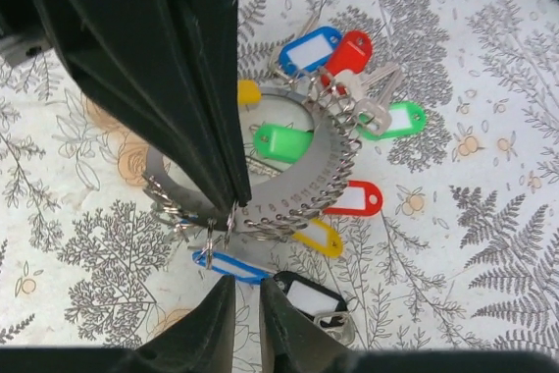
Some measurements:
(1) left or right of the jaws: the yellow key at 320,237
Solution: right
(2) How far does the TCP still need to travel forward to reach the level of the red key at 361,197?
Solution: 8.9 cm
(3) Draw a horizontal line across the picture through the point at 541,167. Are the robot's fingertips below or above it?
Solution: below
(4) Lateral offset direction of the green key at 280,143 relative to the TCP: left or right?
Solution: right
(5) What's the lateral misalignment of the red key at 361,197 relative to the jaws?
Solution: right: 6.9 cm
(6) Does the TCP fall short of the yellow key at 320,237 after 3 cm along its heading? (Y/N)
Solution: Y
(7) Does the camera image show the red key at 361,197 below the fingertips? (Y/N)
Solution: N
